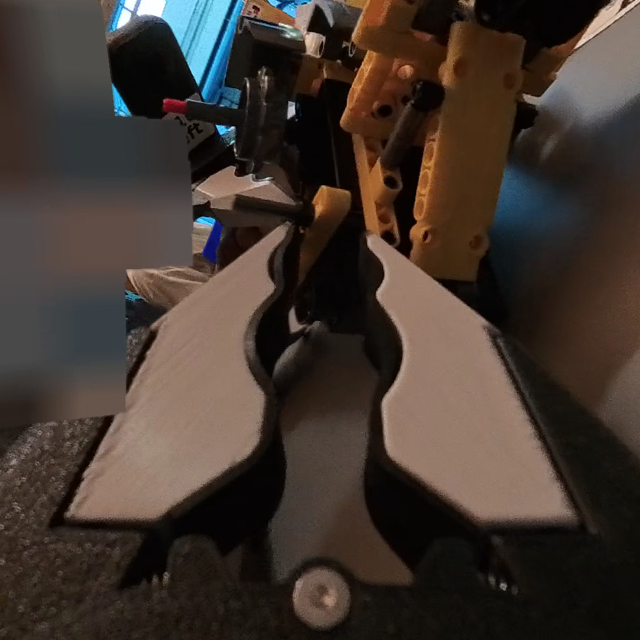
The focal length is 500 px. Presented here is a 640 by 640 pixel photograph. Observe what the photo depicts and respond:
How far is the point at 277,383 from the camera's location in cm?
44.9

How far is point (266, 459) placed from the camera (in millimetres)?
74

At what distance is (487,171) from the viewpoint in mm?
139

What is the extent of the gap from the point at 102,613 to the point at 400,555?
0.046 meters

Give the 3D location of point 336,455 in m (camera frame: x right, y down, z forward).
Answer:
(0.009, 0.069, 0.267)

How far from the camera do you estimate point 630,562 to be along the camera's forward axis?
61mm

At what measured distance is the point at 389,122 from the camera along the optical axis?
0.164m

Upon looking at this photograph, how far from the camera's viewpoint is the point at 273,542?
1.013 feet

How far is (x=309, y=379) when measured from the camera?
0.363 m

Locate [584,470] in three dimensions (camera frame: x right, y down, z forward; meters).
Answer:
(0.037, 0.021, 0.070)

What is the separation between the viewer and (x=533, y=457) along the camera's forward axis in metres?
0.072

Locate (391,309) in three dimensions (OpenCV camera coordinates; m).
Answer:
(0.015, -0.003, 0.101)

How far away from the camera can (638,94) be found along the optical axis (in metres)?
0.146
